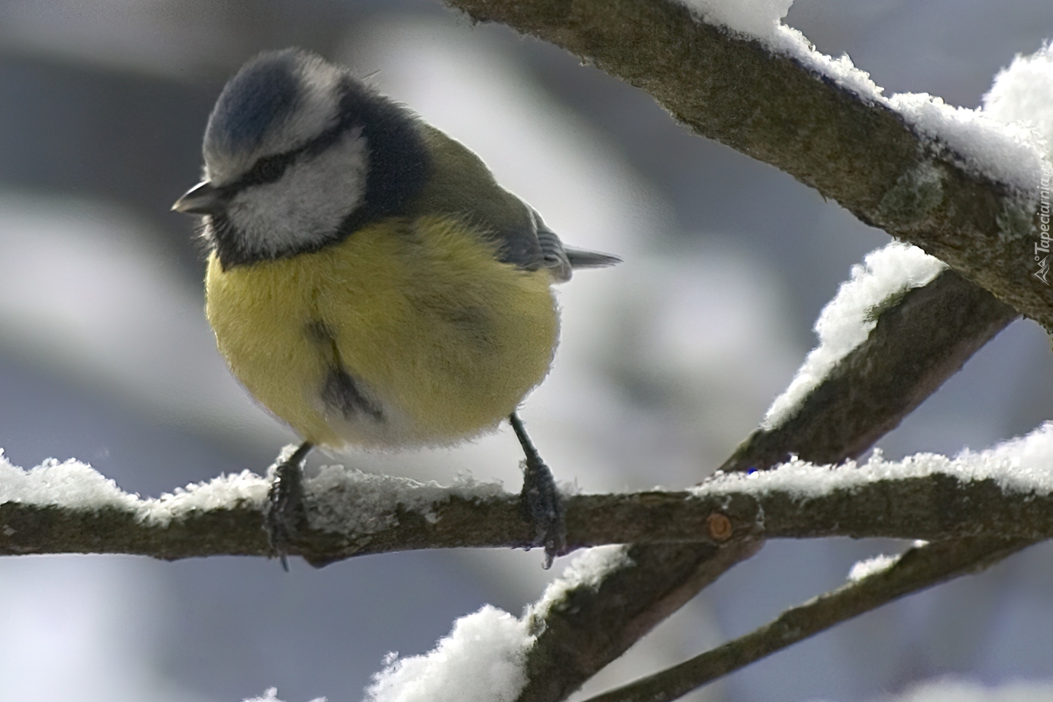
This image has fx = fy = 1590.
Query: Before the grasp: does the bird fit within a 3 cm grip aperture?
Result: nope
